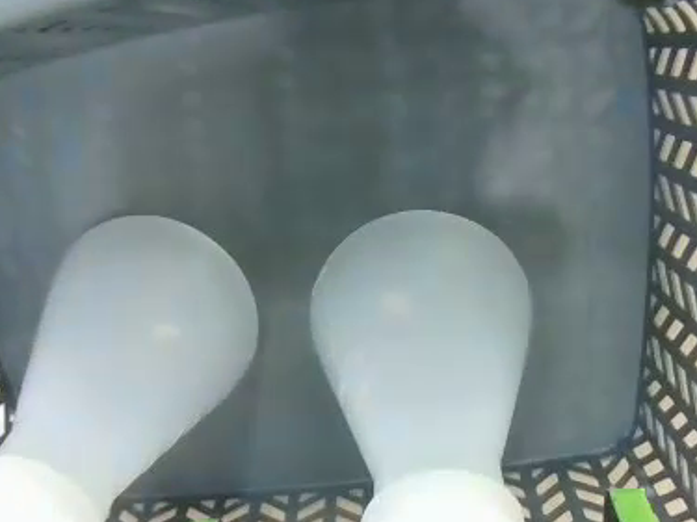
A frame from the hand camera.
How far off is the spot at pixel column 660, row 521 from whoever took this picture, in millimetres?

237 mm

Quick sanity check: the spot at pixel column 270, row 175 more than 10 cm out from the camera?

yes

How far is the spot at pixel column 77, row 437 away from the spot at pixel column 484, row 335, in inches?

4.6 in

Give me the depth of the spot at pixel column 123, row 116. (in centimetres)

24.2 cm

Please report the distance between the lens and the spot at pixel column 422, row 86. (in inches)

9.3 in

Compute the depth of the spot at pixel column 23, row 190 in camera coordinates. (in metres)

0.251 m

